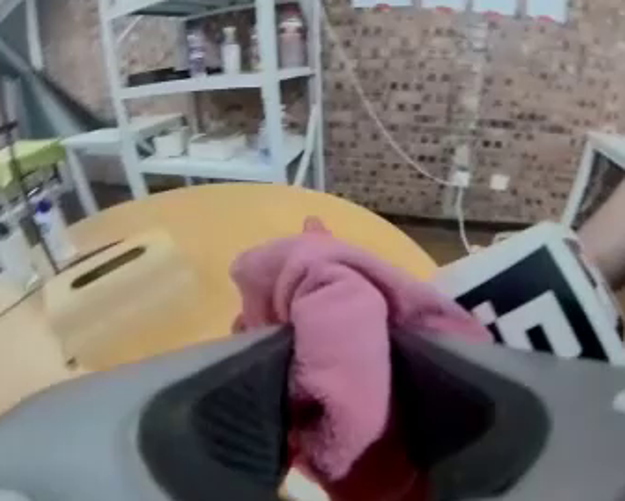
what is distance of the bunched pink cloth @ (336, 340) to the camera around 0.095 metres
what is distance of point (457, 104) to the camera around 1.225 metres
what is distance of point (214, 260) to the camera around 0.527 metres
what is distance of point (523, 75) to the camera around 1.016 metres
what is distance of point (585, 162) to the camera around 1.133 metres
